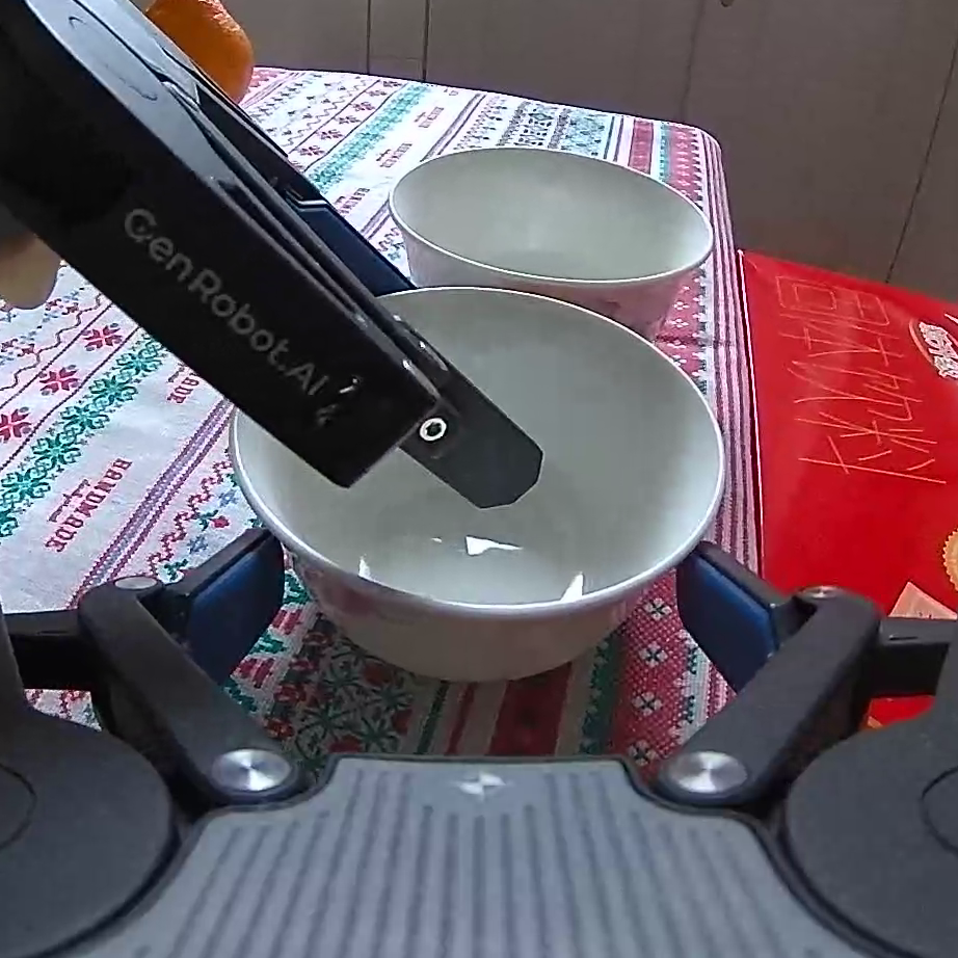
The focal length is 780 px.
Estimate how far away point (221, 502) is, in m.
0.215
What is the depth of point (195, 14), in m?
0.414
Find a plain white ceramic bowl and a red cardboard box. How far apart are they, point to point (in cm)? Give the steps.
Plain white ceramic bowl: pixel (596, 234), depth: about 30.0 cm
Red cardboard box: pixel (942, 454), depth: about 26.8 cm
Gap across the image: about 16.4 cm
Depth gap = 30.0 - 26.8 = 3.2 cm
Straight-line distance = sqrt(gap across the image^2 + depth gap^2) = sqrt(16.4^2 + 3.2^2) = 16.7 cm
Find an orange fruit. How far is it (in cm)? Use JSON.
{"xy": [192, 18], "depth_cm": 41.4}
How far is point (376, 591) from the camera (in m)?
0.114
